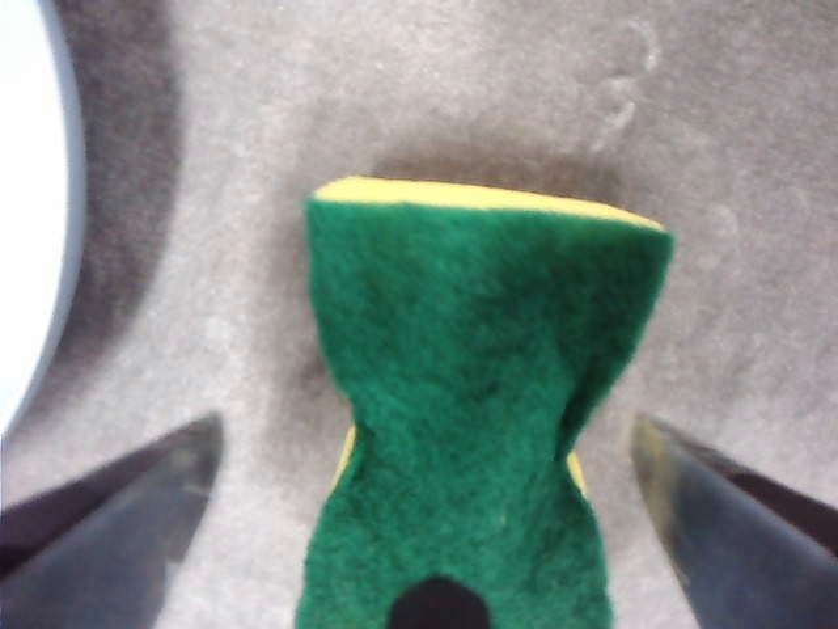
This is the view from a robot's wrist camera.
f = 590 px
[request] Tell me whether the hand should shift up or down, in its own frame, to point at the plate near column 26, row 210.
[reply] up
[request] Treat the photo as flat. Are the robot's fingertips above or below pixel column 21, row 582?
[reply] above
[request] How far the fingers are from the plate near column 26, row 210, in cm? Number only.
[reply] 10.1
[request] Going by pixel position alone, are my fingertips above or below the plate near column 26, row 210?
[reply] below
